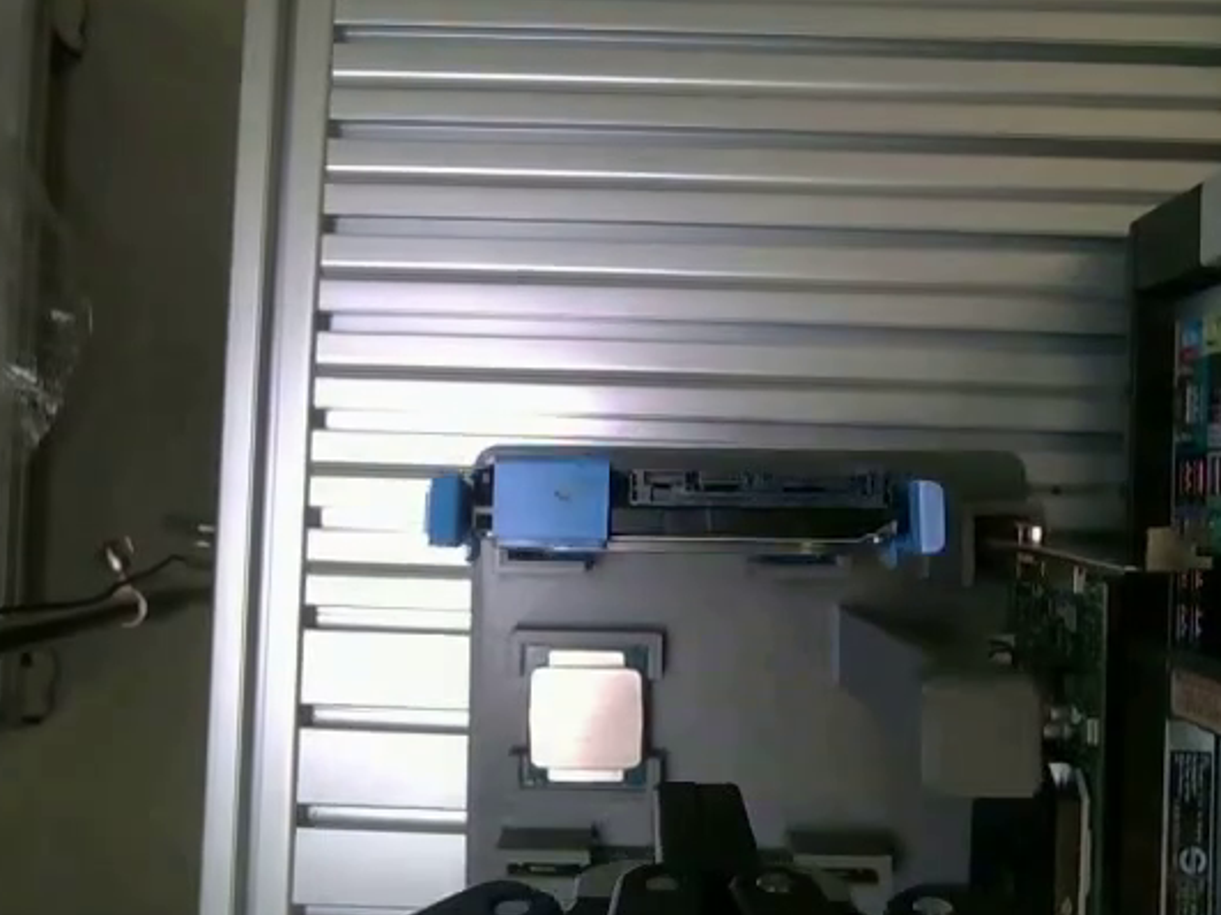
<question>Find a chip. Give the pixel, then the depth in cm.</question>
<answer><587, 718>, 33 cm</answer>
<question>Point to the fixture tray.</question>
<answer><787, 679></answer>
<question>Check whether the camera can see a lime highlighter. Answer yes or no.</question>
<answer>no</answer>
